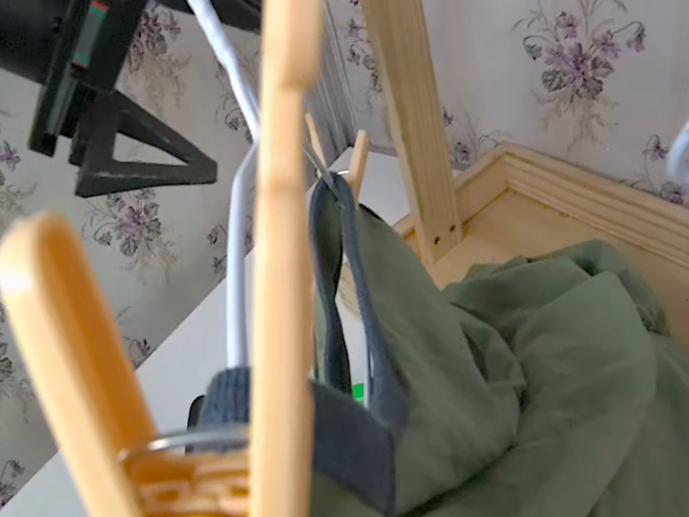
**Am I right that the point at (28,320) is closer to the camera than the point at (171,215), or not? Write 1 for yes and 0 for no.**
1

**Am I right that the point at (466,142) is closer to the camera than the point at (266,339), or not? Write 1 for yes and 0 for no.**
0

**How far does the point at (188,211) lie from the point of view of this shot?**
I'd estimate 79.1 cm.

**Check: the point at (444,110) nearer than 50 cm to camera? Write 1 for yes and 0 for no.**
0

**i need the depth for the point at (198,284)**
The camera is 82.6 cm from the point at (198,284).

